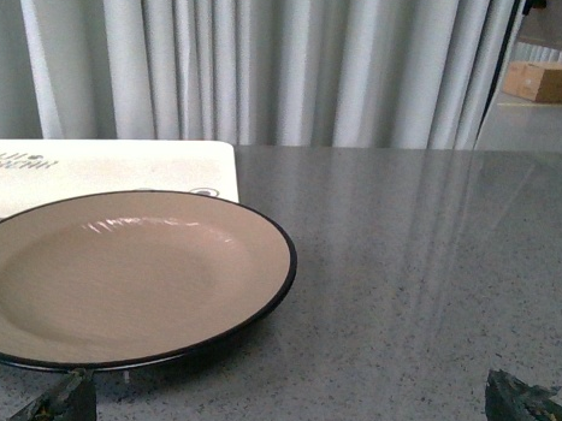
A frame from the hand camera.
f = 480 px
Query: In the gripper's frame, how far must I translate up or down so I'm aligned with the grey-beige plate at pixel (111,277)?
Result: 10.3 cm down
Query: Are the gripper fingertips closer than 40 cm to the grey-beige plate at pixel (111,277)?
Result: yes
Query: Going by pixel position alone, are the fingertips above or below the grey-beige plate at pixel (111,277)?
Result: below
